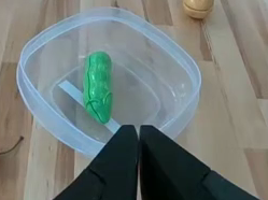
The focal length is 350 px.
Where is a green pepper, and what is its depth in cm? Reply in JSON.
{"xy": [99, 85], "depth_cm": 36.9}
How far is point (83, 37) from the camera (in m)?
0.45
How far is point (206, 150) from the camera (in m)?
0.37
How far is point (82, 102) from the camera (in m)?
0.38
